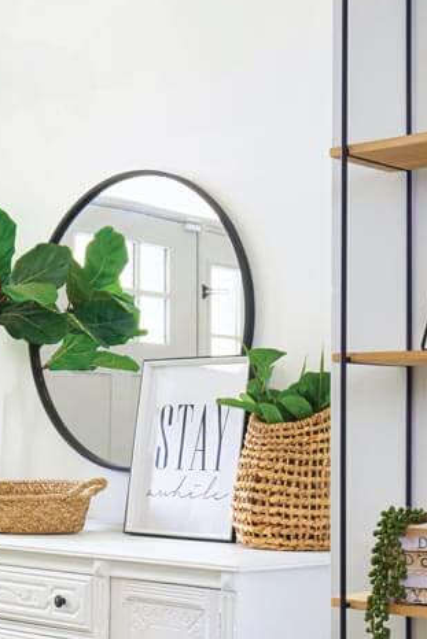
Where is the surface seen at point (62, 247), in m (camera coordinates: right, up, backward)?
(-0.39, 0.18, -3.29)

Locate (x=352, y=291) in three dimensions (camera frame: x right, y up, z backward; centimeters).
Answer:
(22, 4, -206)

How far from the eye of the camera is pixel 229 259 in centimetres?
314

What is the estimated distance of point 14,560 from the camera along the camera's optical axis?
2.90 m

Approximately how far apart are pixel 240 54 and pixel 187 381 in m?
0.80

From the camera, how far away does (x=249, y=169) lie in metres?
3.14

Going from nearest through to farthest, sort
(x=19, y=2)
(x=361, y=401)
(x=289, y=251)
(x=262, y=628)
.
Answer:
(x=361, y=401) → (x=262, y=628) → (x=289, y=251) → (x=19, y=2)

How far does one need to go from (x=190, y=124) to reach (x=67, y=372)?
2.40 ft

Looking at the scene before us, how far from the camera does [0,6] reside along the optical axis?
3.82 m

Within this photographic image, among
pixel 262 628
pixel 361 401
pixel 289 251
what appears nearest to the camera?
pixel 361 401

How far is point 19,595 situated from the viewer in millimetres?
2877

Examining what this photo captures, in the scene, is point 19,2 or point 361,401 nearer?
point 361,401

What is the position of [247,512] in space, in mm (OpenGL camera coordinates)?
(74, -415, -2760)

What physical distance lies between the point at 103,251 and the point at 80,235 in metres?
0.21

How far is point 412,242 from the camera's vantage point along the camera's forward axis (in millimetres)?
2005

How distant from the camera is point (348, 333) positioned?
2.06 meters

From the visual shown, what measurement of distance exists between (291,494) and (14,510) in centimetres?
72

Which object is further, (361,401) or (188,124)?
(188,124)

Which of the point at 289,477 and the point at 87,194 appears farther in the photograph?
the point at 87,194

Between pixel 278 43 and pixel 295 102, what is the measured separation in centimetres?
16

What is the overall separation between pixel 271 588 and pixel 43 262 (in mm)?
1169

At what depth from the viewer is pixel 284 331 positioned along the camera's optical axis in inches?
120

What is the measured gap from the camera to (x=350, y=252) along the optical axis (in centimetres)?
207
